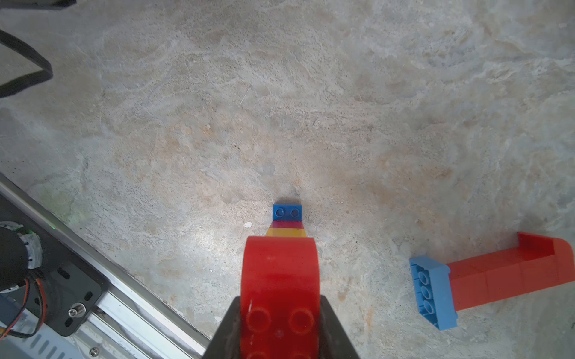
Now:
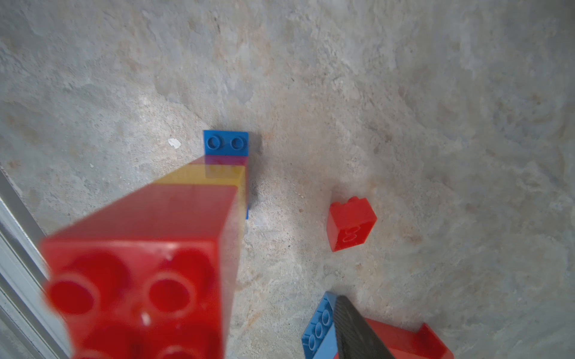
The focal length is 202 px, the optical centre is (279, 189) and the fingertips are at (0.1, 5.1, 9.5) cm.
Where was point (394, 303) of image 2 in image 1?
[475, 232]
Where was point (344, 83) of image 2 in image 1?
[321, 120]
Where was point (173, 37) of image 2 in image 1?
[219, 170]
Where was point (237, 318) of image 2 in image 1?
[356, 324]
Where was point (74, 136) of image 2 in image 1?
[196, 259]
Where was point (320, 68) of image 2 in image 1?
[302, 124]
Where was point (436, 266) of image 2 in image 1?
[482, 180]
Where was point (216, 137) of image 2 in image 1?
[281, 208]
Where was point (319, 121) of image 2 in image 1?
[320, 150]
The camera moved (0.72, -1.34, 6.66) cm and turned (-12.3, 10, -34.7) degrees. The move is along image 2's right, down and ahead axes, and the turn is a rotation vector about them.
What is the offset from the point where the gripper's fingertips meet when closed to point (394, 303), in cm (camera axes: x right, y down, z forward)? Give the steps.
In image 1: (475, 232)
Lens distortion: small, but non-square pixels can throw off triangulation
Depth ≈ 22.8 cm
Right of the camera ≈ 13.1 cm
Down from the camera ≈ 12.0 cm
From the fingertips = (right, down, depth) - fingertips = (13.1, 12.0, 22.8) - (0.1, 5.1, 9.5) = (13.0, 6.9, 13.3) cm
Is that point where the fingertips would close? no
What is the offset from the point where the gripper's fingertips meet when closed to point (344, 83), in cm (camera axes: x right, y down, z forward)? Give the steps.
In image 1: (321, 120)
Lens distortion: small
Corrected for the turn = (321, 120) rotated by (12.3, -10, 34.7) degrees = (335, 103)
Shift in y = 103 - 83 = 20 px
Pixels from centre = 103 - 189 = -86 px
Depth = (focal length · move down - pixels from centre · move ahead) / shift = (202 · (-1.34) - (-86) · 6.66) / 20 = (-270.68 - (-572.76)) / 20 = 302.08 / 20 = 15.1 cm
Right of the camera ≈ 4.9 cm
Down from the camera ≈ -7.4 cm
From the fingertips = (right, down, depth) - fingertips = (4.9, -7.4, 15.1) - (0.1, 5.1, 9.5) = (4.8, -12.5, 5.6) cm
Is that point where the fingertips would close? no
